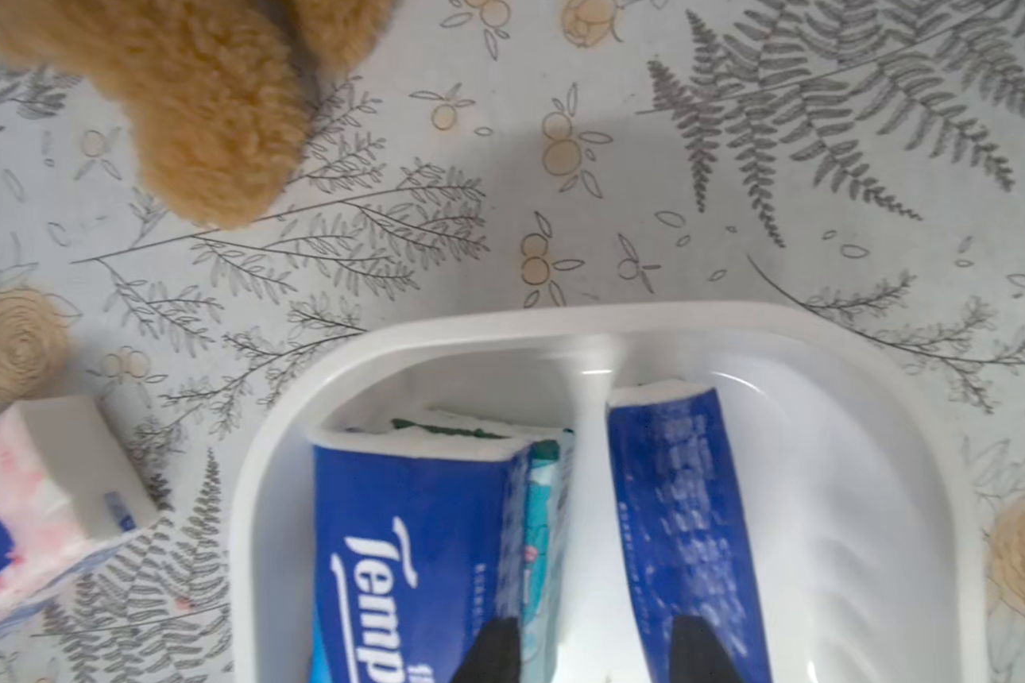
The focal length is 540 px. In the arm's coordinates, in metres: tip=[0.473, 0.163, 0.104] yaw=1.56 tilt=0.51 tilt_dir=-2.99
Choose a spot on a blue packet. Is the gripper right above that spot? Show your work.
Blue packet: pixel (688, 557)
Where the gripper would land: (618, 515)
Gap right in the picture ≈ 0.019 m
Gap up in the picture ≈ 0.003 m
Picture right, in the arm's axes = (cos(yaw), sin(yaw)) = (cos(1.56), sin(1.56)) = (0.011, 1.000)
Picture up, in the arm's axes = (-sin(yaw), cos(yaw)) = (-1.000, 0.011)
Move = gap right * picture right + gap up * picture up = 0.019 * (0.011, 1.000) + 0.003 * (-1.000, 0.011) = (-0.003, 0.019) m
Target = tip + move = (0.473, 0.163) + (-0.003, 0.019) = (0.470, 0.182) m
Distance to move = sqrt((-0.003)^2 + 0.019^2) = 0.019 m
Lined up (within 0.02 m)? 0.019 < 0.02, so yes
